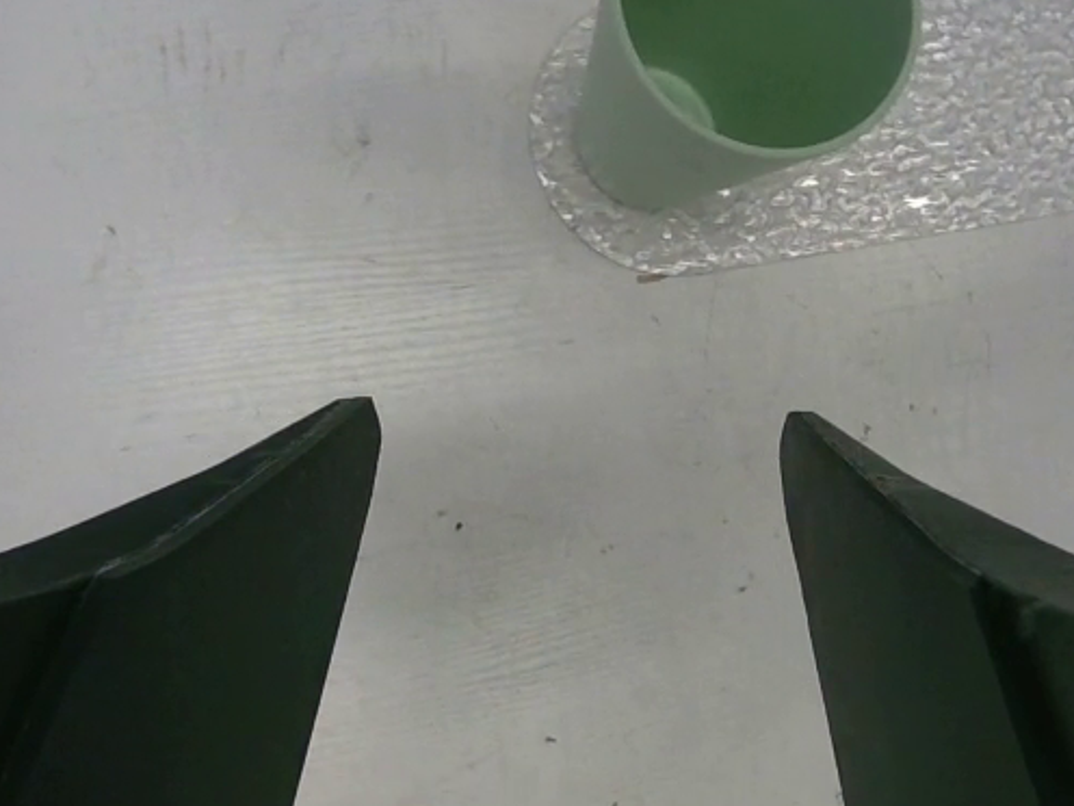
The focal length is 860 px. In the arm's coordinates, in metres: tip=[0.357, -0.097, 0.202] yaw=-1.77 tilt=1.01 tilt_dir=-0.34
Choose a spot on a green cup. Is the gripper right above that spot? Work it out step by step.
Green cup: at (761, 9)
Where the gripper would land: (493, 423)
Error right in the picture ≈ 0.081 m
Error up in the picture ≈ 0.140 m
Picture right, in the arm's axes = (cos(yaw), sin(yaw)) = (cos(-1.77), sin(-1.77)) = (-0.198, -0.980)
Picture up, in the arm's axes = (-sin(yaw), cos(yaw)) = (0.980, -0.198)
Move = error right × picture right + error up × picture up = 0.081 × (-0.198, -0.980) + 0.140 × (0.980, -0.198) = (0.121, -0.107) m
Target = tip + move = (0.357, -0.097) + (0.121, -0.107) = (0.478, -0.204) m
Length of the move = √(0.121² + (-0.107)²) = 0.162 m
Lined up (within 0.02 m)? 0.162 ≥ 0.02, so no
